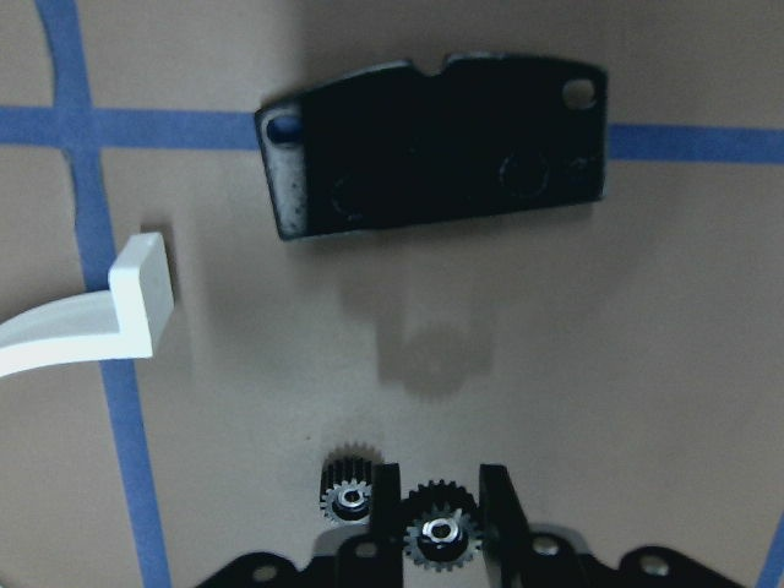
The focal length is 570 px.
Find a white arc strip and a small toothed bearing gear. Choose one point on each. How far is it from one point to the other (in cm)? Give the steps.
White arc strip: pixel (87, 325), depth: about 14.6 cm
Small toothed bearing gear: pixel (440, 534), depth: about 15.1 cm
Offset across the image: about 10.7 cm
Depth offset = 15.1 - 14.6 = 0.5 cm
Distance = sqrt(offset across the image^2 + depth offset^2) = sqrt(10.7^2 + 0.5^2) = 10.7 cm
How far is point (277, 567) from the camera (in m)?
0.106
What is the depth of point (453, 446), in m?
0.195
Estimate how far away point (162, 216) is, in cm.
15.7
